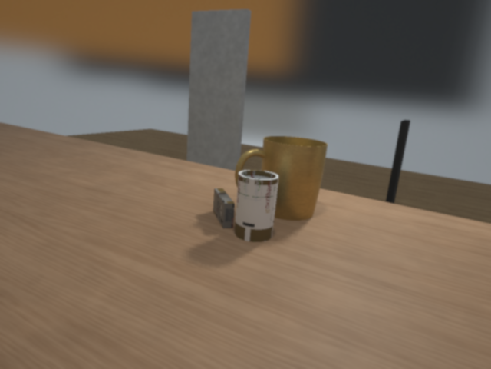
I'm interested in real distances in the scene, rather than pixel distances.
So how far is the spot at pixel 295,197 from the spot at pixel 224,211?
10.5 centimeters

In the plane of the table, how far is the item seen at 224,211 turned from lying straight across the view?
74°

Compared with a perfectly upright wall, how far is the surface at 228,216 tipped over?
1°

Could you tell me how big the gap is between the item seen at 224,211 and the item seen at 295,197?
1.8 centimeters

